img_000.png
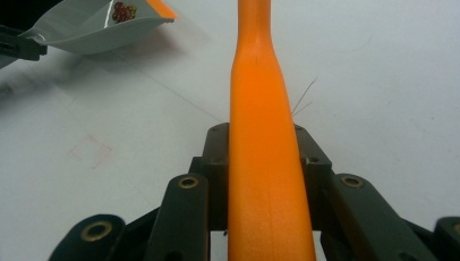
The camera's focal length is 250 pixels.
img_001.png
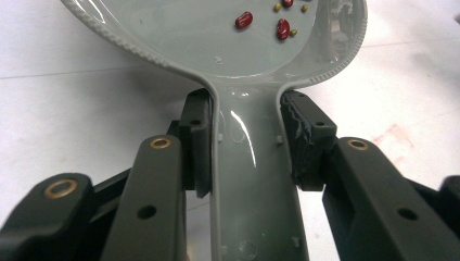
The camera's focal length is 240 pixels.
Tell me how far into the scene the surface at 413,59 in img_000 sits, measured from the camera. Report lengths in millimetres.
225 millimeters.

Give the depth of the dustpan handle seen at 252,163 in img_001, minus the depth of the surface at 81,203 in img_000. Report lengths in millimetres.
-122 millimeters.

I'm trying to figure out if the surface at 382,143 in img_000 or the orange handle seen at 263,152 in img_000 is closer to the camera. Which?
The orange handle seen at 263,152 in img_000.

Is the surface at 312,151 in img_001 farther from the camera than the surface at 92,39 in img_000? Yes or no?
No.

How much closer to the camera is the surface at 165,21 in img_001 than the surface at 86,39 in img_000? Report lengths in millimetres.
170 millimeters.

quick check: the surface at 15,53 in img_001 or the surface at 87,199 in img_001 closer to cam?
The surface at 87,199 in img_001.

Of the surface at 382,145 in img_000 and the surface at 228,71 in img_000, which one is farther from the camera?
The surface at 228,71 in img_000.

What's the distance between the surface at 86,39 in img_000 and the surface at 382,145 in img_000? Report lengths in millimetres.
322 millimeters.

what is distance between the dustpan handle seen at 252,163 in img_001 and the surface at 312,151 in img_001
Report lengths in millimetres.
22 millimeters.

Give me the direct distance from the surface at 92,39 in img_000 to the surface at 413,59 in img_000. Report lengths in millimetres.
341 millimeters.

